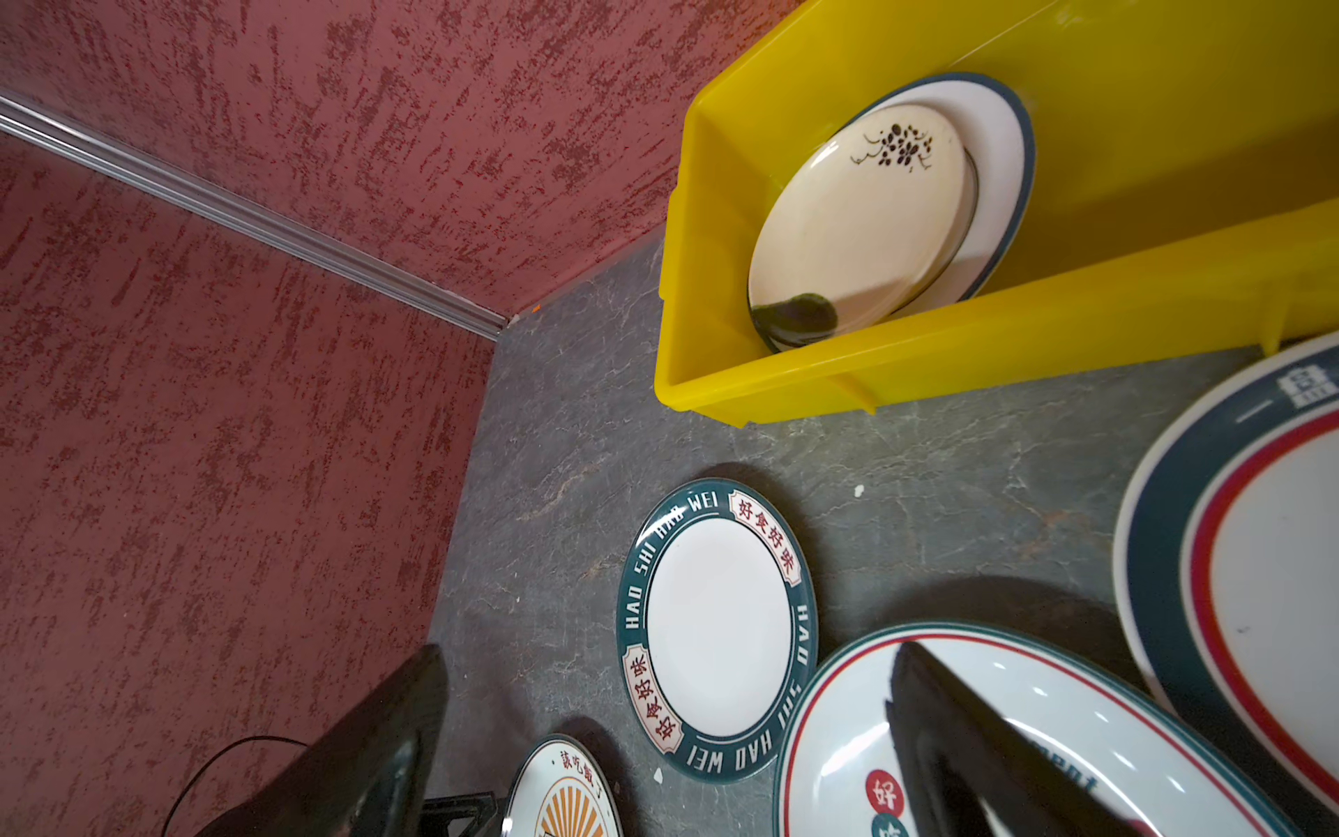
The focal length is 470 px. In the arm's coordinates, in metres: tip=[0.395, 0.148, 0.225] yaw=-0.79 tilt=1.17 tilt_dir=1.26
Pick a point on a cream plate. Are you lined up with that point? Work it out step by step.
Cream plate: pixel (862, 210)
Spot straight below the gripper: (977, 682)
Offset right in the image ≈ 0.008 m, ignoring height (the point only appears left of the landing spot because of the viewpoint)
Offset up in the image ≈ 0.262 m
Image right, in the arm's axes = (cos(yaw), sin(yaw)) = (cos(-0.79), sin(-0.79)) = (0.704, -0.710)
Image up, in the arm's axes = (-sin(yaw), cos(yaw)) = (0.710, 0.704)
Move = offset right · image right + offset up · image up = 0.008 · (0.704, -0.710) + 0.262 · (0.710, 0.704) = (0.192, 0.179) m
Target = tip + move = (0.395, 0.148) + (0.192, 0.179) = (0.587, 0.327) m
Distance to move = √(0.192² + 0.179²) = 0.262 m
Lined up (within 0.02 m)? 0.262 ≥ 0.02, so no
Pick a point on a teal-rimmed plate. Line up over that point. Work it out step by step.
Teal-rimmed plate: pixel (1008, 167)
Spot straight below the gripper: (977, 682)
Offset right in the image ≈ 0.083 m
Offset up in the image ≈ 0.213 m
Image right, in the arm's axes = (cos(yaw), sin(yaw)) = (cos(-0.79), sin(-0.79)) = (0.704, -0.710)
Image up, in the arm's axes = (-sin(yaw), cos(yaw)) = (0.710, 0.704)
Move = offset right · image right + offset up · image up = 0.083 · (0.704, -0.710) + 0.213 · (0.710, 0.704) = (0.210, 0.091) m
Target = tip + move = (0.395, 0.148) + (0.210, 0.091) = (0.605, 0.239) m
Distance to move = √(0.210² + 0.091²) = 0.229 m
Lined up to begin with (within 0.02 m)? 0.229 ≥ 0.02, so no
